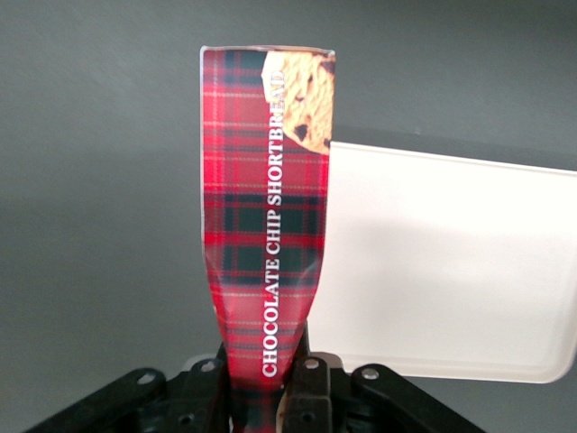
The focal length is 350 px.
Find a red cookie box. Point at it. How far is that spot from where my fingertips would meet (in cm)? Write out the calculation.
Where the fingertips would meet: at (265, 333), depth ~ 16.3 cm
Red cookie box: at (266, 207), depth ~ 11.1 cm
Forward = object depth - fingertip depth = 11.1 - 16.3 = -5.2 cm
Right of the fingertips ~ 0.4 cm
Down from the fingertips ~ -5.7 cm
Straight-line distance = sqrt(forward**2 + right**2 + down**2) = sqrt((-5.2)**2 + 0.4**2 + (-5.7)**2) = 7.7 cm
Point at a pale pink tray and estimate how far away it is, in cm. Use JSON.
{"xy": [451, 262], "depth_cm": 40.4}
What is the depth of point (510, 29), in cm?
35.5
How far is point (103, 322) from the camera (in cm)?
39.3
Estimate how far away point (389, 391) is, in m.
0.100
